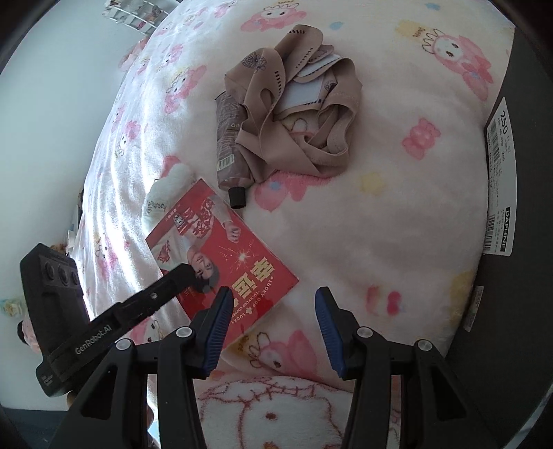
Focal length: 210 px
Input: Depth reading at the brown tube at (230, 145) in centimeters? Round it. Say it as you would aloud.
Output: Seventeen centimetres.
Input: depth of the spot at pixel (322, 323)
Give it in centimeters. Round it. Say it as you would aloud.
Output: Ten centimetres.
Input: Can you tell how far the spot at pixel (185, 245) is from the camera in centimeters? Round it. Say it as you would aloud.
Output: Seventeen centimetres.
Input: Distance to the spot at pixel (140, 219) exceeds distance to the spot at pixel (247, 158) by how much in centimeters? Round it. Say it as you would aloud.
Output: Eight centimetres.
Input: Camera distance of the spot at pixel (336, 185) in centimeters? Round it. Say it as you would aloud.
Output: Fourteen centimetres.
Input: I'd like the distance from the camera to the spot at pixel (369, 322). Give it in centimeters. Round it. Say it as you would aloud.
Output: Twelve centimetres.
